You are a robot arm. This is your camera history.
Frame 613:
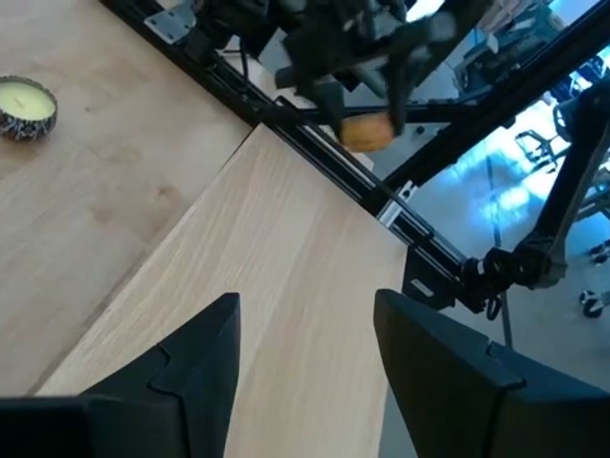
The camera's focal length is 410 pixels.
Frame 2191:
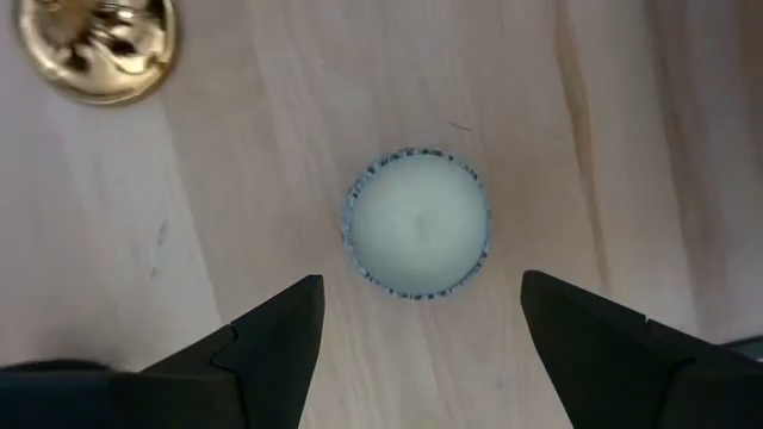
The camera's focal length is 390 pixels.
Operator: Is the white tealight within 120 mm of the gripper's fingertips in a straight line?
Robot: Yes.
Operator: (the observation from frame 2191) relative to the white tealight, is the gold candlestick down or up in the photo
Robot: Up.
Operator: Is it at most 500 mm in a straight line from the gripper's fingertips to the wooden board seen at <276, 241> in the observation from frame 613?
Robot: Yes.
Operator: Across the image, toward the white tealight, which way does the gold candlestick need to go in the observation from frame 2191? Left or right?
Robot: Right.
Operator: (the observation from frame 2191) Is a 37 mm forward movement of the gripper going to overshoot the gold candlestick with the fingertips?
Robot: No.
